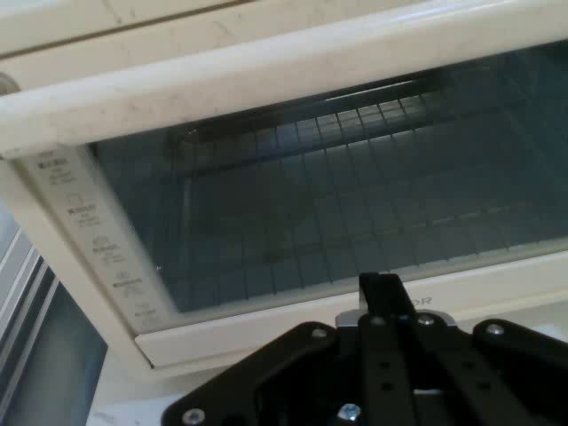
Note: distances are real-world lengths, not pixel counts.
est. distance point 490,26 to point 26,212	25 centimetres
measured depth of point 218,322	39 centimetres
d(point 216,310, point 218,322)	1 centimetre
more remote of point 26,212 and point 160,314	point 160,314
sensor-to-point 216,310 distance	39 centimetres
closer to viewer point 370,177 vs point 490,26	point 490,26
line length point 160,314 to point 370,177	24 centimetres
lens-to-point 302,338 distance	13 centimetres
